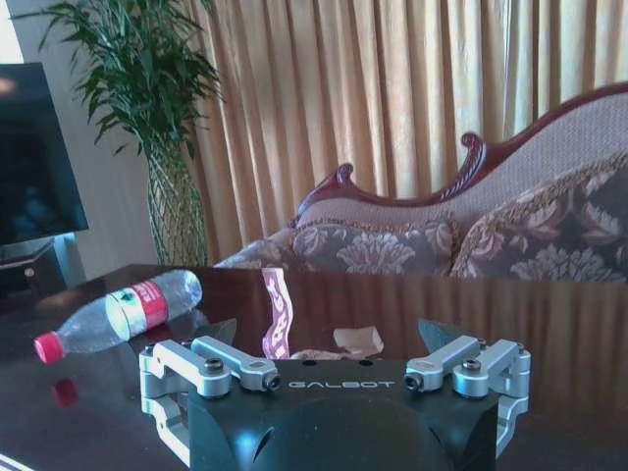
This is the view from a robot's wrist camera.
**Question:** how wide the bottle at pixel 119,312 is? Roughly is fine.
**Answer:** Approximately 63 mm

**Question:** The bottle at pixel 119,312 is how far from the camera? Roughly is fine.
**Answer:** Approximately 484 mm

